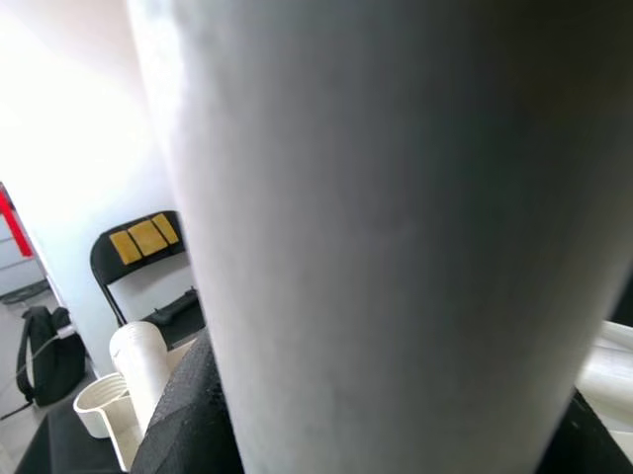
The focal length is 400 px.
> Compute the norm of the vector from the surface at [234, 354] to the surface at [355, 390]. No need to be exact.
Between the surface at [234, 354] and the surface at [355, 390], the distance is 0.02 meters.
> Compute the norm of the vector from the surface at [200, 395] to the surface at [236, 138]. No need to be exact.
Between the surface at [200, 395] and the surface at [236, 138], the distance is 0.04 meters.
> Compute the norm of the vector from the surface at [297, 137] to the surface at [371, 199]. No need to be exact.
Between the surface at [297, 137] and the surface at [371, 199], the distance is 0.01 meters.
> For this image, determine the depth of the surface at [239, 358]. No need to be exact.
The camera sees the surface at [239, 358] at a depth of 0.06 meters.
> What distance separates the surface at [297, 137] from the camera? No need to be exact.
The surface at [297, 137] has a depth from the camera of 0.04 meters.
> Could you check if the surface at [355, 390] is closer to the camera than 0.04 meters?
No
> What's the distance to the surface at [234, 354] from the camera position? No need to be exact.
The distance between the lens and the surface at [234, 354] is 0.06 meters.
